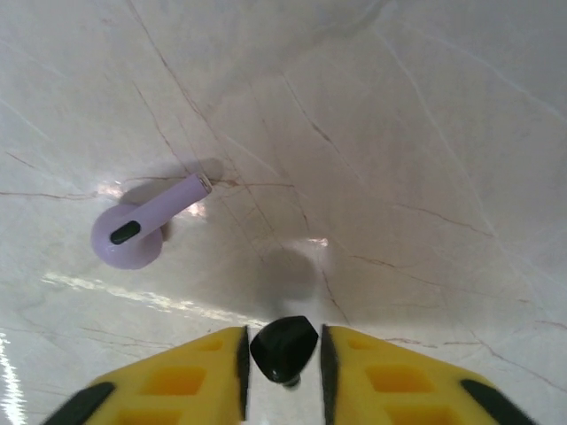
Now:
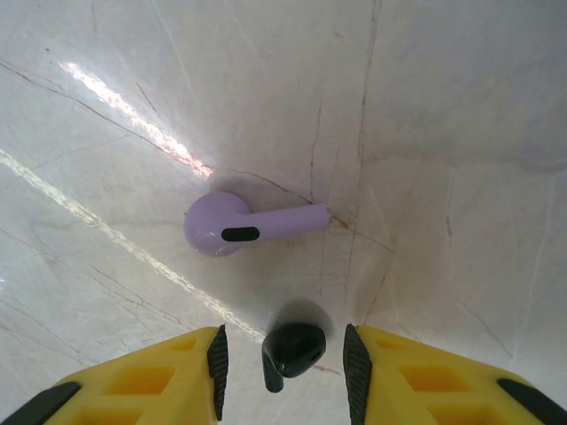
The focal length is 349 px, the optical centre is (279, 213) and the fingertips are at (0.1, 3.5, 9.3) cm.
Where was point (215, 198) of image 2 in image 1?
[107, 214]
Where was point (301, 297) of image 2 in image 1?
[251, 273]
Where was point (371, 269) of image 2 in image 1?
[286, 213]
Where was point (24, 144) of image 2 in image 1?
out of view
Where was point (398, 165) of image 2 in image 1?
[233, 101]
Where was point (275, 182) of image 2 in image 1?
[153, 176]
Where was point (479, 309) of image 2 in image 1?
[418, 201]
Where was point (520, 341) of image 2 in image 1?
[486, 214]
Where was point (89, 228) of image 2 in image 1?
[57, 293]
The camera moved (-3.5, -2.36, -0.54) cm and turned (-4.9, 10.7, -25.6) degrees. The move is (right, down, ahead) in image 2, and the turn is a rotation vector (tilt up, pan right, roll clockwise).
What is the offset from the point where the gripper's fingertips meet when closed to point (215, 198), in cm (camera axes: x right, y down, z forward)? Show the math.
Same point in image 1: (107, 214)
Lens distortion: small
Corrected for the turn = (107, 214) rotated by (4.9, -10.7, 25.6) degrees = (42, 83)
Disparity in x = 42 − 215 = -173 px
Pixels from centre = 42 − 279 = -237 px
Depth = (focal length × move right − pixels from centre × move ahead) / disparity = (349 × (-3.5) − (-237) × (-0.54)) / (-173) = (-1221.5 − 127.98) / (-173) = -1349.48 / (-173) = 7.8 cm
Right of the camera = (x − centre x) × depth / focal length = (215 − 279) × 7.8 / 349 = -1.4 cm
Down from the camera = (y − centre y) × depth / focal length = (198 − 213) × 7.8 / 349 = -0.3 cm
Offset = (right, down, depth) − fingertips = (-1.4, -0.3, 7.8) − (0.1, 3.5, 9.3) = (-1.5, -3.8, -1.5) cm
Would the fingertips close on that exact spot? no
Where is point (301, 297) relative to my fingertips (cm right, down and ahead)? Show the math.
Same point in image 1: (251, 273)
Lens distortion: small
Corrected for the turn = (251, 273) rotated by (4.9, -10.7, 25.6) degrees = (169, 212)
Disparity in x = 169 − 301 = -132 px
Pixels from centre = 169 − 279 = -110 px
Depth = (focal length × move right − pixels from centre × move ahead) / disparity = (349 × (-3.5) − (-110) × (-0.54)) / (-132) = (-1221.5 − 59.4) / (-132) = -1280.9 / (-132) = 9.7 cm
Right of the camera = (x − centre x) × depth / focal length = (301 − 279) × 9.7 / 349 = 0.6 cm
Down from the camera = (y − centre y) × depth / focal length = (297 − 213) × 9.7 / 349 = 2.3 cm
Offset = (right, down, depth) − fingertips = (0.6, 2.3, 9.7) − (0.1, 3.5, 9.3) = (0.5, -1.2, 0.4) cm
Would the fingertips close on that exact spot? maybe
